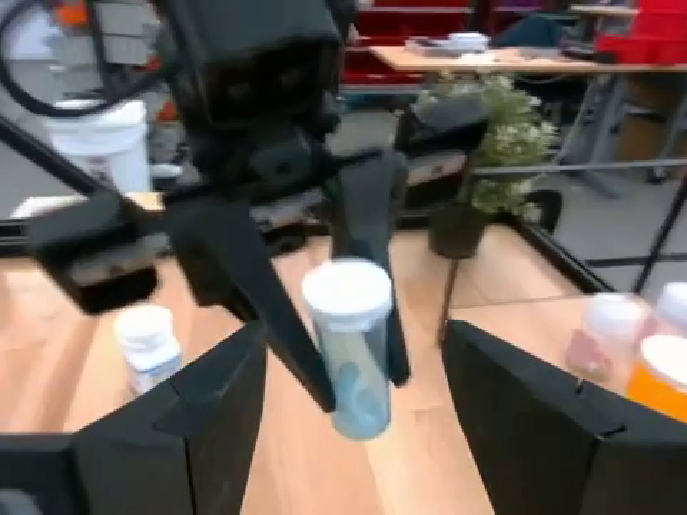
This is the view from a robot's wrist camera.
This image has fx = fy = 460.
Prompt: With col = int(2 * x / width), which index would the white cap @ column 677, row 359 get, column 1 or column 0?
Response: column 1

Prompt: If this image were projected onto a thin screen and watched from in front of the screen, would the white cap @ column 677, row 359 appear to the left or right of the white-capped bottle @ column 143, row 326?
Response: right

